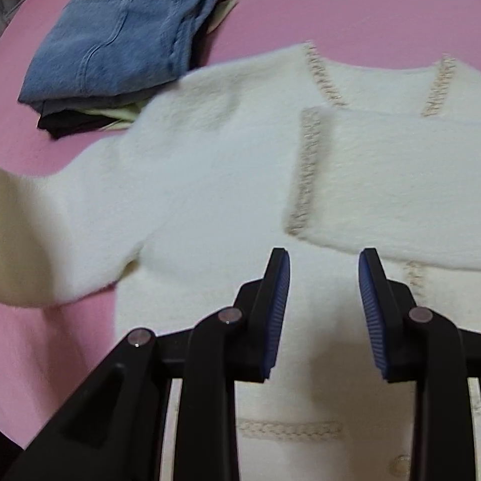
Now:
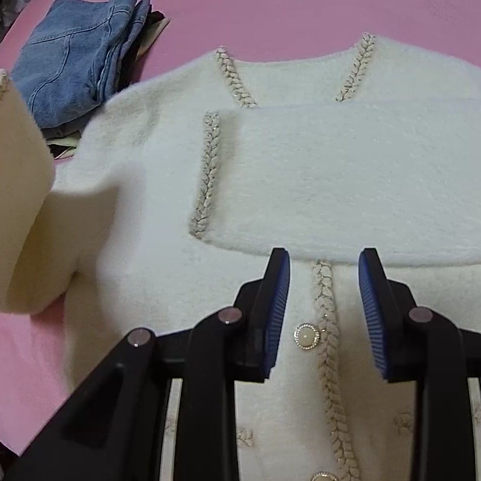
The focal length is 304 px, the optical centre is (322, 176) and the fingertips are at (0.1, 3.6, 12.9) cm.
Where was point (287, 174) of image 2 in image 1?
[384, 179]
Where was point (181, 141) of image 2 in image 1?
[267, 131]
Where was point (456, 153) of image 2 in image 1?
out of view
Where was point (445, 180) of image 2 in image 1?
out of view
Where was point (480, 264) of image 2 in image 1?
out of view
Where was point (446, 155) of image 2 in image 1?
out of view
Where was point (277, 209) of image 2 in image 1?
[375, 212]
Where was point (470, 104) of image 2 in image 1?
out of view
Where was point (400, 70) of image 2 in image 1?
[474, 94]
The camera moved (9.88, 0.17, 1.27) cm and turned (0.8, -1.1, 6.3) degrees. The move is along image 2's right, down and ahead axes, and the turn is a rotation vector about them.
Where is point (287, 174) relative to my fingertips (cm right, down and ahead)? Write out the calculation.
Match in image 1: (384, 179)
Lens distortion: small
With the camera's turn undone = (384, 179) rotated by (-0.8, 1.1, -6.3) degrees = (390, 176)
Parallax in x = 390 − 287 = 103 px
Pixels from centre = 390 − 322 = 68 px
Depth = (focal length × move right − pixels from centre × move ahead) ÷ parallax = (304 × 9.88 − 68 × 1.27) ÷ 103 = (3003.52 − 86.36) ÷ 103 = 2917.16 ÷ 103 = 28.3 cm
Right of the camera = (x − centre x) × depth ÷ focal length = (287 − 322) × 28.3 ÷ 304 = -3.3 cm
Down from the camera = (y − centre y) × depth ÷ focal length = (174 − 176) × 28.3 ÷ 304 = -0.2 cm
From the fingertips = (right, down, depth) − fingertips = (-3.3, -0.2, 28.3) − (0.1, 3.6, 12.9) = (-3.4, -3.8, 15.4) cm
Between the fingers? no
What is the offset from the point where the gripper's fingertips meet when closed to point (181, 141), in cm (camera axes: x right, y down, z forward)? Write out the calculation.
Match in image 1: (267, 131)
Lens distortion: too large to triangulate
Depth ≈ 30.7 cm
Right of the camera ≈ -15.5 cm
Down from the camera ≈ -3.9 cm
From the fingertips = (right, down, depth) − fingertips = (-15.5, -3.9, 30.7) − (0.1, 3.6, 12.9) = (-15.6, -7.5, 17.8) cm
Between the fingers? no
